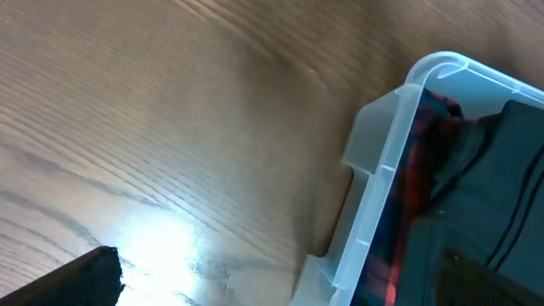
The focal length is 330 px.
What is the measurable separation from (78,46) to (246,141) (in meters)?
0.185

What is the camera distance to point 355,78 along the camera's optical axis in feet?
1.143

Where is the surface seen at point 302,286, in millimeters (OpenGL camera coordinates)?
(31, -136, -338)

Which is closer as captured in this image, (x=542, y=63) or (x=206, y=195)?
(x=206, y=195)

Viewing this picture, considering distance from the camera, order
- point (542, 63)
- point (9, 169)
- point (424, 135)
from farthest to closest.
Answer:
point (542, 63), point (9, 169), point (424, 135)

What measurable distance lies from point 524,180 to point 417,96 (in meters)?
0.088

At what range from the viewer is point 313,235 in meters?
0.348

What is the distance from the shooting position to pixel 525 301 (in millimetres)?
66

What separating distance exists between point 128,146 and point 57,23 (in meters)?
0.134

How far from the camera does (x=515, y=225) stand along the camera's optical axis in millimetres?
213

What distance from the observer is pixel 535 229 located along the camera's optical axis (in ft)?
0.701

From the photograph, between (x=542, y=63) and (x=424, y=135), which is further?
(x=542, y=63)

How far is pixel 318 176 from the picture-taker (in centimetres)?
34.7

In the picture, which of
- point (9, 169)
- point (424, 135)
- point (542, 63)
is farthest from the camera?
point (542, 63)

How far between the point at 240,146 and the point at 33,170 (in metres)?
0.198

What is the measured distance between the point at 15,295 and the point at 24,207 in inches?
12.05

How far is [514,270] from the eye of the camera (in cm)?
21.6

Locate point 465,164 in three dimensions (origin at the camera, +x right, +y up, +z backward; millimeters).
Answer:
(129, -7, -219)

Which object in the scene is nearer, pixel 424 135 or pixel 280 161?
pixel 424 135

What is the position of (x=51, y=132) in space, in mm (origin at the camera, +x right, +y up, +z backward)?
(-211, 19, -311)

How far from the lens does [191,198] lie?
330mm

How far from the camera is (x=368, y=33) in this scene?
349 mm

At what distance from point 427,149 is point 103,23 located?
314mm
